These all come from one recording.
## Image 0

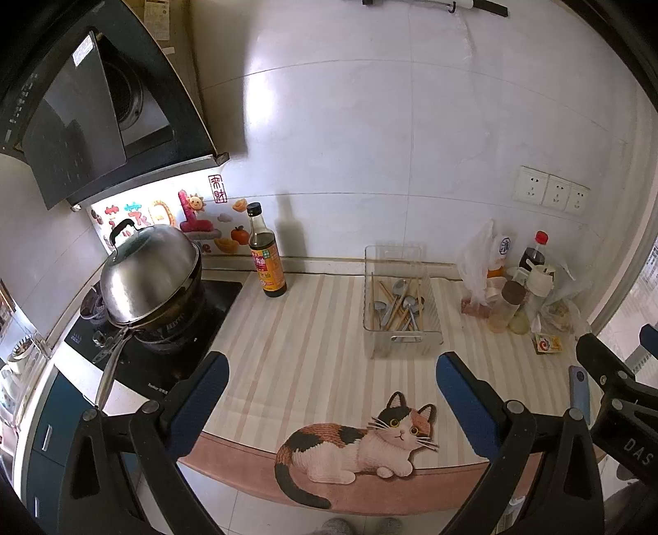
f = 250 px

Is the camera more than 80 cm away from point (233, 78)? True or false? false
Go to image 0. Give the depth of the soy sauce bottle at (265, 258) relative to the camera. roughly 54.7 cm
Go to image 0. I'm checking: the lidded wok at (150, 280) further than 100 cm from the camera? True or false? false
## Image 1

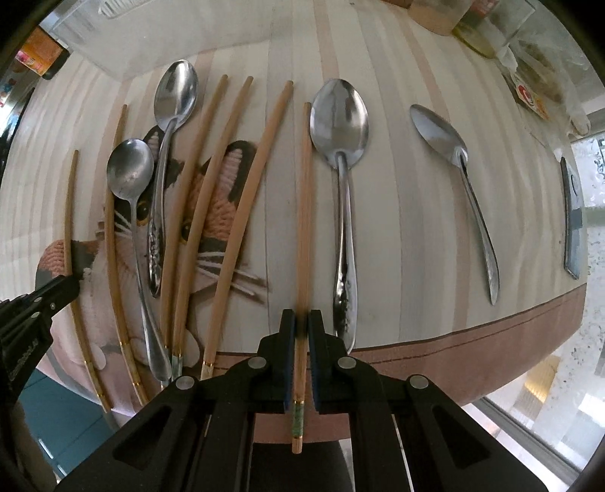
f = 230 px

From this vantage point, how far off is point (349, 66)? roughly 12.3 cm
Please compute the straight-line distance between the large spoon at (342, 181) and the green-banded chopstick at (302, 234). roughly 3.6 cm
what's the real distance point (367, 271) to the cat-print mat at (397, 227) roughly 3.1 cm
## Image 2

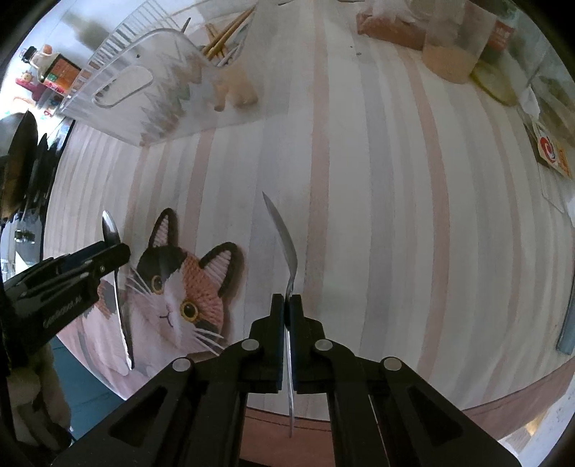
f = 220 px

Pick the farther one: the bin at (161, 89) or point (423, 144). point (423, 144)
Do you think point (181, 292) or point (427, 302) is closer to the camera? point (427, 302)
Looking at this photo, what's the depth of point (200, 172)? roughly 15.1 cm
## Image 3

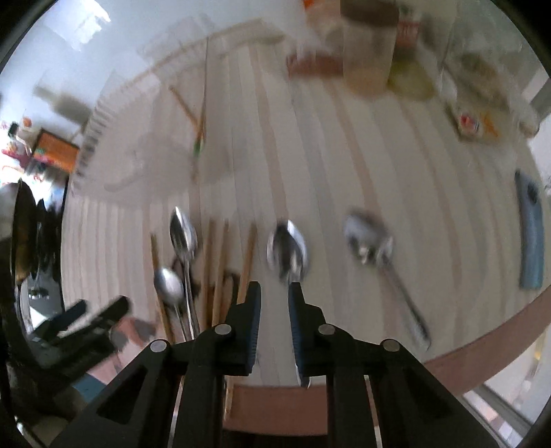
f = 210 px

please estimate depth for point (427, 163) roughly 16.5 cm
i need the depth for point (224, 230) roughly 20.0 cm
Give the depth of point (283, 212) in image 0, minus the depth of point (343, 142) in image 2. 45.8 cm
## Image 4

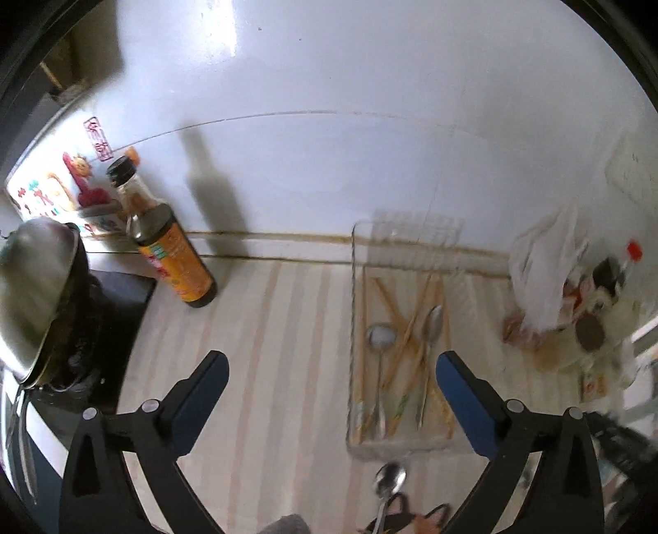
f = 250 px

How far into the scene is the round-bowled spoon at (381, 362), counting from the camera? roughly 30.0 cm
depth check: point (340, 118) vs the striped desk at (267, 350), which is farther the striped desk at (267, 350)
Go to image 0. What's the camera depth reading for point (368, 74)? roughly 34.9 cm
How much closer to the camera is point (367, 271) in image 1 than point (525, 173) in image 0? 27.7 cm
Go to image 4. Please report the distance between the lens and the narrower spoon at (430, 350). roughly 30.6 cm
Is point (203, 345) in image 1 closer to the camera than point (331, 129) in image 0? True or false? true
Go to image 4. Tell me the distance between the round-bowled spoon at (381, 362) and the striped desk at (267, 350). roughly 14.5 cm
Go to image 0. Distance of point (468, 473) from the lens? roughly 27.8 cm
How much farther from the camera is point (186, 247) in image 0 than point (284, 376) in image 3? 33.6 cm
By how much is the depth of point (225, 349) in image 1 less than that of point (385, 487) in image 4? 9.0 cm
